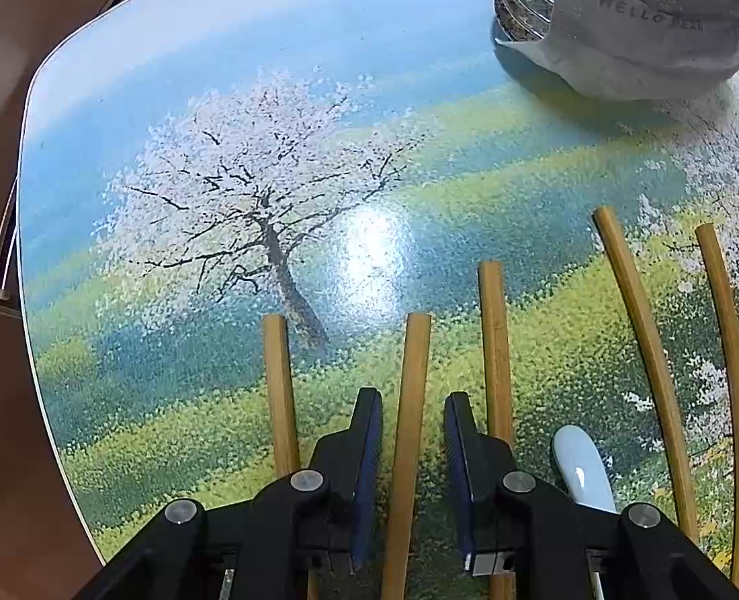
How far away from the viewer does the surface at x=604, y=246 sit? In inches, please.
5.3 inches.
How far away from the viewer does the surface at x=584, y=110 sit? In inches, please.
5.8 inches.
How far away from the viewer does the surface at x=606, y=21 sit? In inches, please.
3.9 inches.
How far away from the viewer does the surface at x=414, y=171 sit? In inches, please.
5.6 inches.
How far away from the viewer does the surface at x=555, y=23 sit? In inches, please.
4.5 inches.
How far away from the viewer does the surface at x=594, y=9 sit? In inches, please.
3.8 inches.
